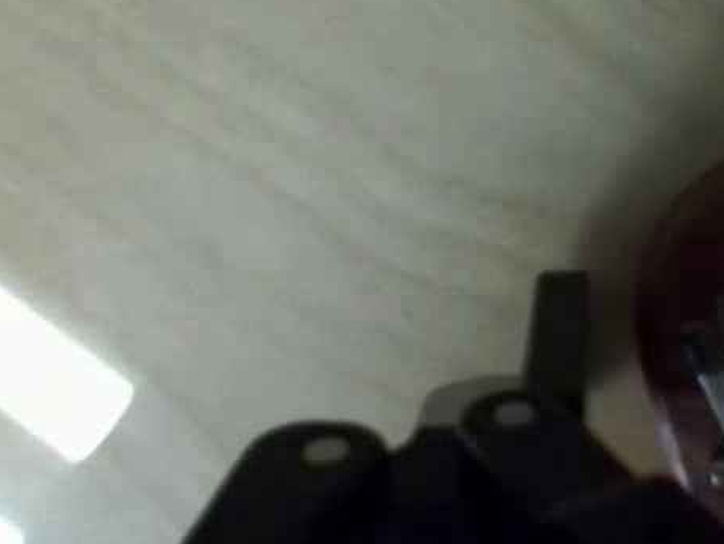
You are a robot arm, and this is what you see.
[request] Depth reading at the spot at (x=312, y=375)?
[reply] 17.2 centimeters
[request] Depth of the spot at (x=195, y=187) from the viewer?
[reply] 17.0 centimeters
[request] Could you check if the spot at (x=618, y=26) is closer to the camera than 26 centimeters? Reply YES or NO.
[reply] YES
